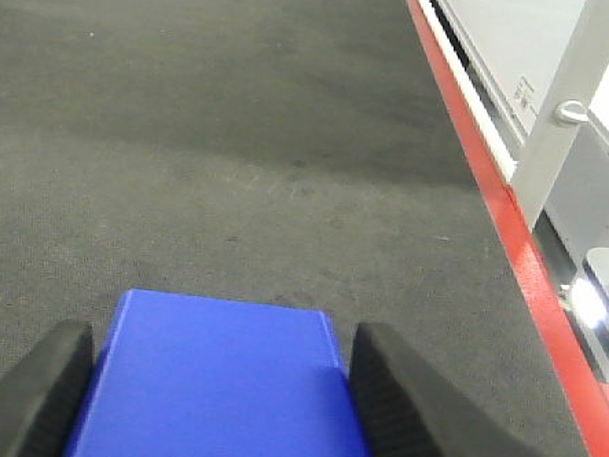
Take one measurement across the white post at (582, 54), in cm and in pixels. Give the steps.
Physical size: about 3.7 cm
Edge pixels: (566, 48), (607, 65)
Apparent size = sqrt((607 - 566)^2 + (65 - 48)^2) = 44 px
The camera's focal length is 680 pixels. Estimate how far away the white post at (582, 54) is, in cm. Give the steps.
Distance from the camera = focal length * physical size / apparent size = 680 * 3.7 / 44 = 57.2 cm
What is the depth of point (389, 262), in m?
0.550
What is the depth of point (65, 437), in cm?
9.8
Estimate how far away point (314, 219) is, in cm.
58.7
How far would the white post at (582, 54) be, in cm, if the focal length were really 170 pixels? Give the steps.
Distance from the camera = focal length * physical size / apparent size = 170 * 3.7 / 44 = 14.3 cm
